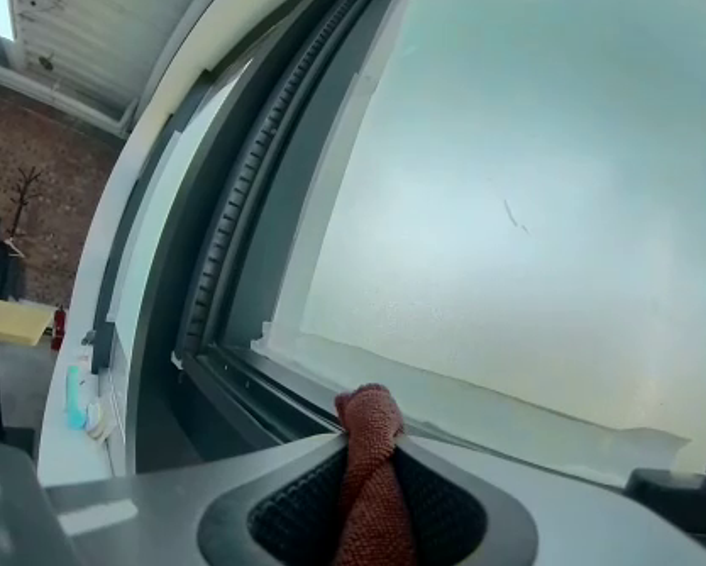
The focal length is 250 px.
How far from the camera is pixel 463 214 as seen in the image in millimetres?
185

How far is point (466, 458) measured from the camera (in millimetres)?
72

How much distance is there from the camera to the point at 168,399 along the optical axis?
237mm

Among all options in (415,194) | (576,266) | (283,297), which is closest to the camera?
(576,266)

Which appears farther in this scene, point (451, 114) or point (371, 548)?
point (451, 114)

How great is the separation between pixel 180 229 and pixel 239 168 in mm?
87

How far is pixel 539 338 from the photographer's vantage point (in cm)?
13.0

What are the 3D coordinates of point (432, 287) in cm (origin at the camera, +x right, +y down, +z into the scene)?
(5.9, 0.2, 18.3)

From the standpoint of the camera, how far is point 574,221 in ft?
0.44

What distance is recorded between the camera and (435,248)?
19.1cm

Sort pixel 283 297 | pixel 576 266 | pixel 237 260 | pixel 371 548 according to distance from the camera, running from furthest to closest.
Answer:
pixel 283 297 > pixel 237 260 > pixel 576 266 > pixel 371 548

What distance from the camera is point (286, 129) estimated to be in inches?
10.81

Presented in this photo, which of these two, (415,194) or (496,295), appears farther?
(415,194)

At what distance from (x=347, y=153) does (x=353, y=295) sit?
0.17m

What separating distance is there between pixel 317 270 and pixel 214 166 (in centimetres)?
16.2

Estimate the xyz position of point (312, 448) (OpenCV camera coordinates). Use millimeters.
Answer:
(-16, 62, 85)

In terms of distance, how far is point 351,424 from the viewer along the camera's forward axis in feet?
0.31

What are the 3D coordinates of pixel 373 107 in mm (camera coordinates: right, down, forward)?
(22, -218, 291)

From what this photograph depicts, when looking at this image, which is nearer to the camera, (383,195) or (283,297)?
(383,195)

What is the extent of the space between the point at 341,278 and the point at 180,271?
16.8 centimetres

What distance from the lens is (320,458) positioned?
3.01 inches

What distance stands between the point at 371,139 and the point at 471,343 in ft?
0.79

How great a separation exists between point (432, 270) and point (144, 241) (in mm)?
1511
